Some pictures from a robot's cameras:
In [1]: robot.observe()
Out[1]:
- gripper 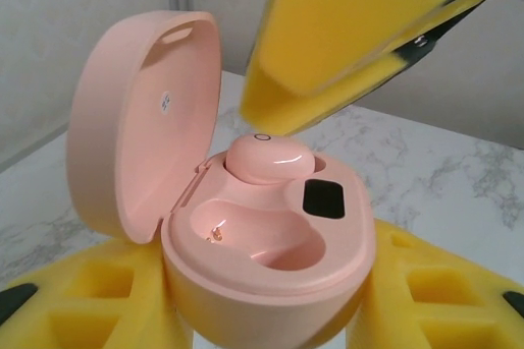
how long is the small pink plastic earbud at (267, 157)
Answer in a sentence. Lengthwise, the small pink plastic earbud at (267, 157) comes in at around 21 mm.
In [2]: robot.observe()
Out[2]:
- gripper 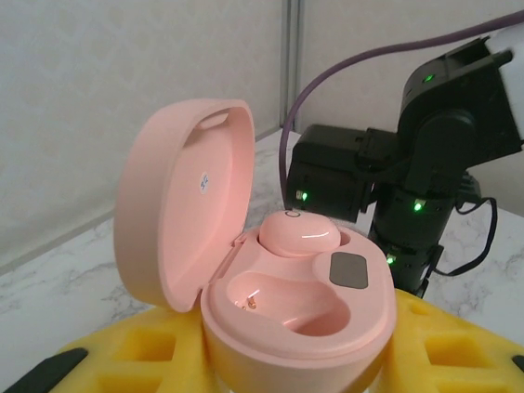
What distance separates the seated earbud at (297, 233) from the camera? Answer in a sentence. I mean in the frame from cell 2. From where the picture was taken, the seated earbud at (297, 233) is about 93 mm away.
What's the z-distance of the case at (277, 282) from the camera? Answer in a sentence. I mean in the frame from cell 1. In camera coordinates, the case at (277, 282) has a depth of 60 mm.
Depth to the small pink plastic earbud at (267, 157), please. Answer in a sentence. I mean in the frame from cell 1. The depth of the small pink plastic earbud at (267, 157) is 92 mm.
